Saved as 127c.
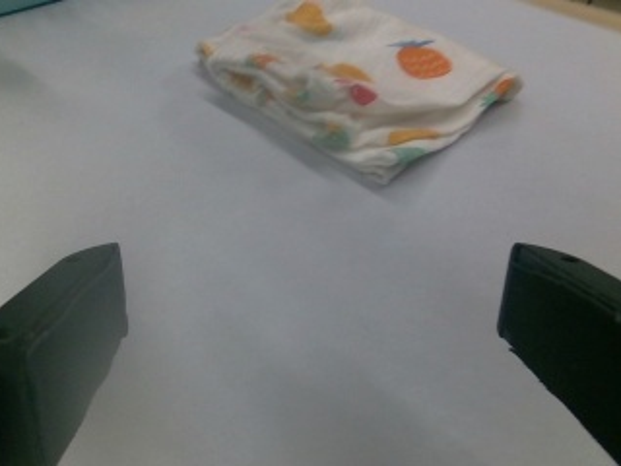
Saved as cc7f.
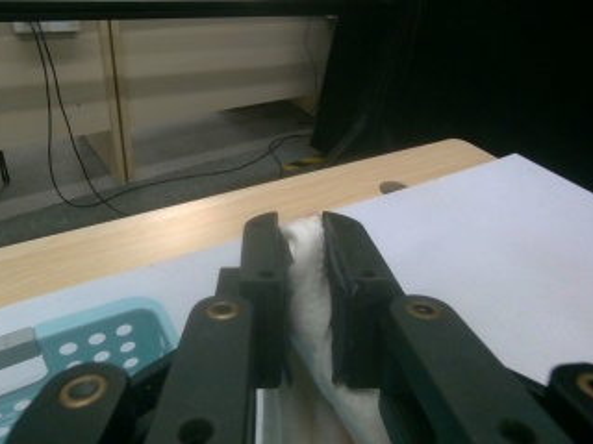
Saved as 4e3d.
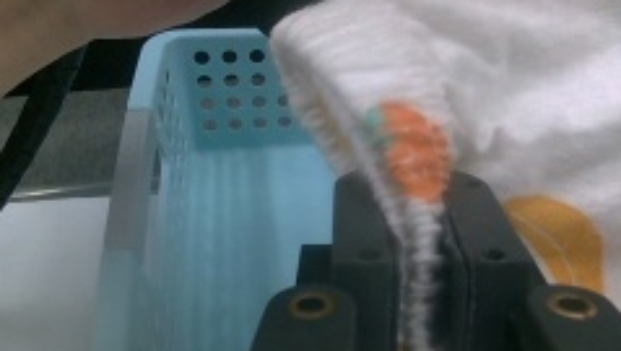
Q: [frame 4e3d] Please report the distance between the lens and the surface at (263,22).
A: The surface at (263,22) is at a depth of 6.7 inches.
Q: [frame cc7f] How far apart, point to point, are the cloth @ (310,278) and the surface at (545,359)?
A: Going straight from the cloth @ (310,278) to the surface at (545,359) covers 13.6 inches.
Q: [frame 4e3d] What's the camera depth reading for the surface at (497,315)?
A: The photo places the surface at (497,315) at a depth of 2.9 inches.
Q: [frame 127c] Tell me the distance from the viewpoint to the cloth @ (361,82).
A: Measured from the camera, the cloth @ (361,82) is 8.6 inches away.
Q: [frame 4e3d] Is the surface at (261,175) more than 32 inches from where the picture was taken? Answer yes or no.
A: no
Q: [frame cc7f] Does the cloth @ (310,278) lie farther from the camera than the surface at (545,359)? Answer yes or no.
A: no
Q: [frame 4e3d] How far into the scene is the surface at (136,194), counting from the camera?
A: The z-distance from the camera to the surface at (136,194) is 8.8 inches.
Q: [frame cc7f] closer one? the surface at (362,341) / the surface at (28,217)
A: Of the surface at (28,217) and the surface at (362,341), the one nearer the lens is the surface at (362,341).
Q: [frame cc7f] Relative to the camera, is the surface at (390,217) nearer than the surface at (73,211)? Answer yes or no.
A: yes
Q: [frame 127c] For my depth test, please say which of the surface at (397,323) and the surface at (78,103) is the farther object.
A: In terms of distance to the camera, between the surface at (397,323) and the surface at (78,103) the larger belongs to the surface at (78,103).
